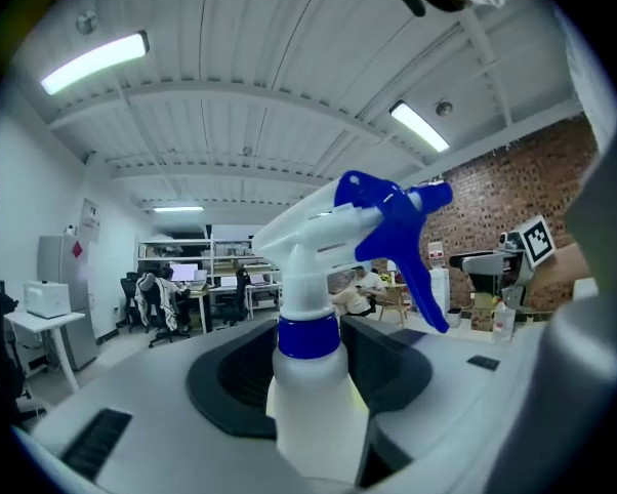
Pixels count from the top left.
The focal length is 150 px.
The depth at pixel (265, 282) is 3.6 metres.
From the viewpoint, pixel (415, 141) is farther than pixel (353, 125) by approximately 0.4 metres.
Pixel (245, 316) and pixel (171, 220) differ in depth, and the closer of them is pixel (245, 316).
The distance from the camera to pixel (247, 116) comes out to 1.5 metres.
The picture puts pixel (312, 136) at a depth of 2.0 metres.
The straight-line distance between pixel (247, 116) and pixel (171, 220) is 4.0 metres.
